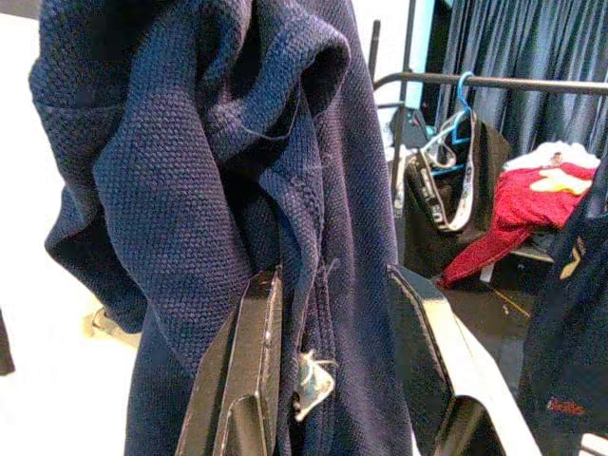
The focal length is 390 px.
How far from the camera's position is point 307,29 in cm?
8.4

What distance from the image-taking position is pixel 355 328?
12.9 centimetres

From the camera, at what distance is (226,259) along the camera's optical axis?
95 mm

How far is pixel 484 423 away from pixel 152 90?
0.089 metres

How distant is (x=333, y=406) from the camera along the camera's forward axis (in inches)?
4.43

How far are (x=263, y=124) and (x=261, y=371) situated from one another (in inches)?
2.15

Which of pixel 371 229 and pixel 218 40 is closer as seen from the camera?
pixel 218 40

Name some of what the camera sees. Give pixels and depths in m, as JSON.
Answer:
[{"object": "small white tag", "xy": [311, 375], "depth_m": 0.106}]

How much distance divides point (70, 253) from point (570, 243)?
765 millimetres

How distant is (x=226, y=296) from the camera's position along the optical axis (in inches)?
3.73

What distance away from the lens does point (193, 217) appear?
0.292ft

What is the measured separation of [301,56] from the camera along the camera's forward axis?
0.274 feet

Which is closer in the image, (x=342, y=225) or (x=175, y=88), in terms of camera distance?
(x=175, y=88)

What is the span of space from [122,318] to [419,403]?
10.6 cm

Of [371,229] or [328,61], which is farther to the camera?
[371,229]

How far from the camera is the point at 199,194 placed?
89 millimetres

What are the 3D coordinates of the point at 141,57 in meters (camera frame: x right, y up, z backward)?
(-0.035, 0.035, -0.082)

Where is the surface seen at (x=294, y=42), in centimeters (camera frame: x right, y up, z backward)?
(-0.2, 3.9, -8.3)
